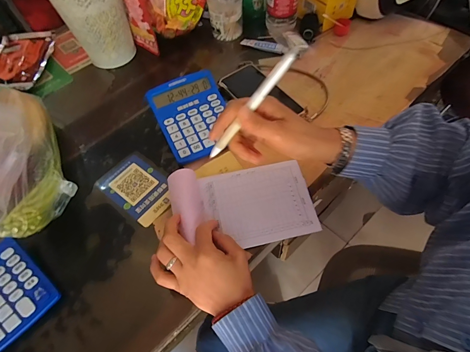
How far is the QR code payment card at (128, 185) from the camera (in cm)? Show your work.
Edge pixels: (115, 166), (162, 214)
Real size across the view ~ 10.7 cm
Size in the image = sqrt((162 - 115)**2 + (214 - 166)**2) = 67 px
Focal length ~ 290 px
Distance = focal length * real size / size in the image = 290 * 10.7 / 67 = 46.3 cm
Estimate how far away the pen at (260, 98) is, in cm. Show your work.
Edge pixels: (303, 42), (211, 157)
Real size across the view ~ 15.9 cm
Size in the image = sqrt((303 - 211)**2 + (157 - 42)**2) = 147 px
Distance = focal length * real size / size in the image = 290 * 15.9 / 147 = 31.4 cm
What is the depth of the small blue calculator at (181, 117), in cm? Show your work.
Edge pixels: (171, 80), (208, 155)
Real size across the view ~ 14.1 cm
Size in the image = sqrt((208 - 171)**2 + (155 - 80)**2) = 84 px
Distance = focal length * real size / size in the image = 290 * 14.1 / 84 = 48.7 cm
